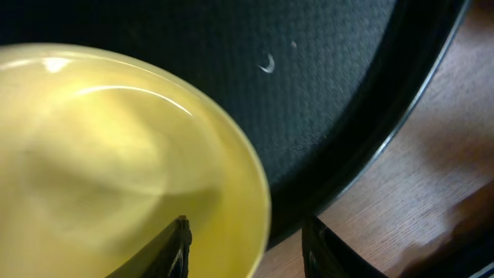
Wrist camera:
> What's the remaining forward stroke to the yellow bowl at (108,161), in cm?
3.6
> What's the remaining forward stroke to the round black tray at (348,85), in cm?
6.5
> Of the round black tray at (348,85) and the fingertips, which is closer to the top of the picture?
the round black tray at (348,85)
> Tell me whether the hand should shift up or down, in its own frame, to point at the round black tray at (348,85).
up
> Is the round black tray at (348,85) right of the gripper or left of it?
right
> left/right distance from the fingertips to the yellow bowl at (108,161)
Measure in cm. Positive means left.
6.9
